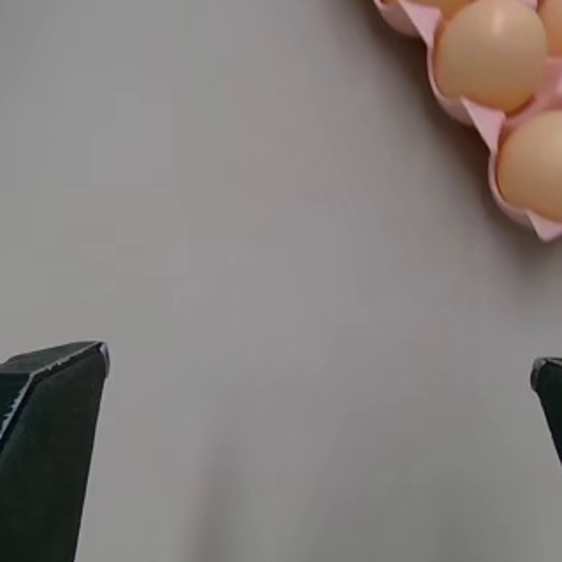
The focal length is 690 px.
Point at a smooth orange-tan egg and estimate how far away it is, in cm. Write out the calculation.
Location: (555, 169)
Opposite edges: (556, 111), (556, 220)
Span in pixels = 220 − 111 = 109 px
Actual span ≈ 3.8 cm
Depth = focal length × actual span / span in pixels = 690 × 3.8 / 109 = 24.1 cm
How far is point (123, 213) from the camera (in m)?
0.249
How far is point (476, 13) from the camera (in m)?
0.240
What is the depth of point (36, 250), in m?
0.241
